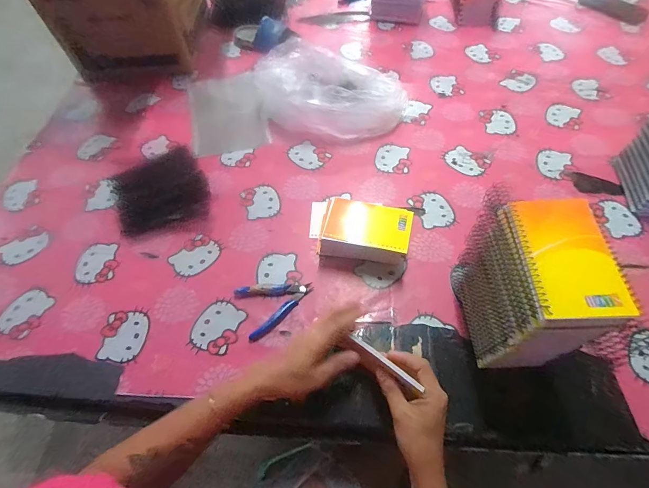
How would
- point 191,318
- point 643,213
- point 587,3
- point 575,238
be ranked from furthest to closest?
point 587,3, point 643,213, point 191,318, point 575,238

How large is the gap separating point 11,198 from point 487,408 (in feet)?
3.046

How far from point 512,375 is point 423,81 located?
2.223 ft

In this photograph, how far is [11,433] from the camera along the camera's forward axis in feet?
4.501

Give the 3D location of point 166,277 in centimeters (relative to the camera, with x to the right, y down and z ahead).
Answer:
(-26.8, 5.8, 59.1)

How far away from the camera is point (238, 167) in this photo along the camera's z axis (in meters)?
0.720

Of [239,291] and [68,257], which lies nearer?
[239,291]

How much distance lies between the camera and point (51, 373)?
0.521 m

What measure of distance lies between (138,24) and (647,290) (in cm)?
112.4

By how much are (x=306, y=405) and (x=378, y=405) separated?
0.100 metres

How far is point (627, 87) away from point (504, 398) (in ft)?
2.601

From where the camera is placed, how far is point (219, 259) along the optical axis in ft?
1.990

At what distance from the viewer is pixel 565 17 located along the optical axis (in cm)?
95.2

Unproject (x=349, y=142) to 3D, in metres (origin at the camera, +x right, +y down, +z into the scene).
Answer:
(0.052, -0.211, 0.727)

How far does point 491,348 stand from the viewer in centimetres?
44.1

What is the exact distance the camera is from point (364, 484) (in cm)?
57.9

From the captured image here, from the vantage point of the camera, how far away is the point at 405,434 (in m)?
0.403

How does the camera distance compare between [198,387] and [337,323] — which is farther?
[198,387]

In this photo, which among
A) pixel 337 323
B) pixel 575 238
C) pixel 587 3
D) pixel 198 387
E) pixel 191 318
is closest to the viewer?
pixel 575 238

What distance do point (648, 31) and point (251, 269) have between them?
3.913 feet

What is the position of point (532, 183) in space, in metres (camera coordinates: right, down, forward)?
(0.396, -0.115, 0.664)

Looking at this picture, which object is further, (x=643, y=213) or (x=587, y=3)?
(x=587, y=3)

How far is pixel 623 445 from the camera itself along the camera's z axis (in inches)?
17.50
